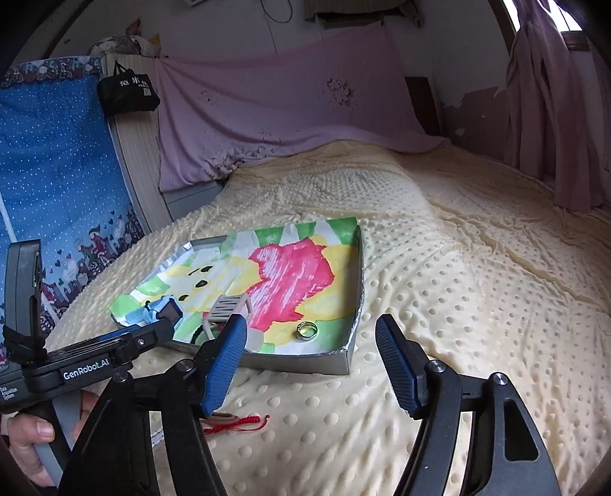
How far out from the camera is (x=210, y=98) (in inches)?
53.36

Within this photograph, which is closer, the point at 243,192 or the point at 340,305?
the point at 340,305

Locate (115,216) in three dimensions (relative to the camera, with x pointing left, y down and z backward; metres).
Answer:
(0.952, -0.167, -0.906)

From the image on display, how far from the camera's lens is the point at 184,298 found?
331 mm

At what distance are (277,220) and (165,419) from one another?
1.679ft

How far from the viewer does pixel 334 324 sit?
0.232 meters

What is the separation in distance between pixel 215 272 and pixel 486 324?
39.9 cm

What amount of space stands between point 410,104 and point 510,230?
1292 millimetres

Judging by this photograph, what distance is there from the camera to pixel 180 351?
22.1cm

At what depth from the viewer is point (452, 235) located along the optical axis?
17.17 inches

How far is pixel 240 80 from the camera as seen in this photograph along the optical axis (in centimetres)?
132.2

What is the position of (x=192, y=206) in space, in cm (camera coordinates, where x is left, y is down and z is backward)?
(71.3, -26.6, -137.8)

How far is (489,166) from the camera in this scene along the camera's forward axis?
0.721 meters

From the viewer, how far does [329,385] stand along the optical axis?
168mm

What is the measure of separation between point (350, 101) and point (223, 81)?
2.964 ft

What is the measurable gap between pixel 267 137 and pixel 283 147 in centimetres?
15.3

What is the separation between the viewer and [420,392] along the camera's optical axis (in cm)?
6.2

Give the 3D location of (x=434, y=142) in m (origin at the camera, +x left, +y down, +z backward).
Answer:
(-0.724, -0.602, -1.111)

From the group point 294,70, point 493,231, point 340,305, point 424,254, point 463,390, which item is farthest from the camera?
point 294,70

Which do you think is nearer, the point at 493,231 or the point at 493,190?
the point at 493,231

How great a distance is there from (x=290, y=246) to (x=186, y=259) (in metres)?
0.228

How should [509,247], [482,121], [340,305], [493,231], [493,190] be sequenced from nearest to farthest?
1. [340,305]
2. [509,247]
3. [493,231]
4. [493,190]
5. [482,121]

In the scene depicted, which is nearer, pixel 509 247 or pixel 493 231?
pixel 509 247
